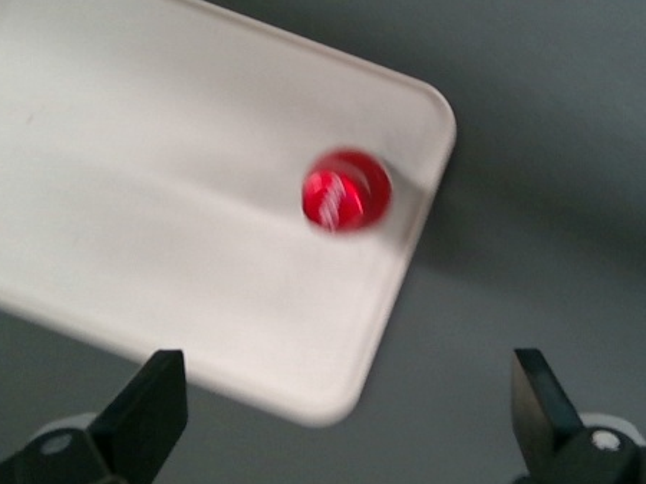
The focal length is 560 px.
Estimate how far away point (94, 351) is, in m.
0.42
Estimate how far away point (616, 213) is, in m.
0.42
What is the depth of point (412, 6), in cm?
42.0
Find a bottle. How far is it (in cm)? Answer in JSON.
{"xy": [345, 190], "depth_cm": 32.6}
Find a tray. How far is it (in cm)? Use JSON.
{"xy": [98, 154], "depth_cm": 42.2}
